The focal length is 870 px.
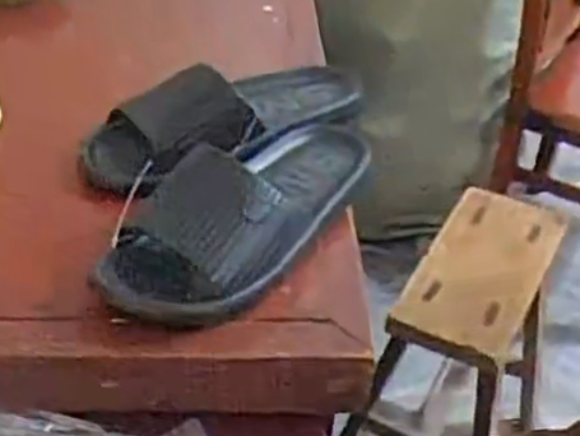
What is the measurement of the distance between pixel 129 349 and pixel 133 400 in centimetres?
4.4

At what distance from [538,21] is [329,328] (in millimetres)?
1339

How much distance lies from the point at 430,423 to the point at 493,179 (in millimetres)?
649

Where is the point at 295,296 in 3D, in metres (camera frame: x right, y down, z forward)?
(0.004, 0.058, 0.638)

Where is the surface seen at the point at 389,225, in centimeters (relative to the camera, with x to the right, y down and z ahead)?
(22.6, 1.7, 199.9)

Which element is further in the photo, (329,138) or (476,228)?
(476,228)

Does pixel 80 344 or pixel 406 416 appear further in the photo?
pixel 406 416

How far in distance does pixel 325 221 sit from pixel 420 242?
1.380 m

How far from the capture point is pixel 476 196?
1337 mm

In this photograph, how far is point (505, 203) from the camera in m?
1.335

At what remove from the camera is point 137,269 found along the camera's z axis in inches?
24.41

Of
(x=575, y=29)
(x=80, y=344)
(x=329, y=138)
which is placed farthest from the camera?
(x=575, y=29)

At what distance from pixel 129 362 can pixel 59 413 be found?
0.072 meters

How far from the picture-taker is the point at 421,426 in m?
1.561

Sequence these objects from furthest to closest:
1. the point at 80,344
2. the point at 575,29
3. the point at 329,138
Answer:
the point at 575,29 → the point at 329,138 → the point at 80,344

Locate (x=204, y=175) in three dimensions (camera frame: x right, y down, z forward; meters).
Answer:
(-0.063, -0.031, 0.635)

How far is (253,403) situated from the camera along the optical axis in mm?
620

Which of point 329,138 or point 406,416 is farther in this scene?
point 406,416

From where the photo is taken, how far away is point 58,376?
1.947 feet

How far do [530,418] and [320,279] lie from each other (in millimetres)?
1142

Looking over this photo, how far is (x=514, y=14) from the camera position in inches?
66.57

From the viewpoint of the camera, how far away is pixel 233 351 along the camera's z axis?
23.50 inches

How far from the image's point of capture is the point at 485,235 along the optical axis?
129.5cm
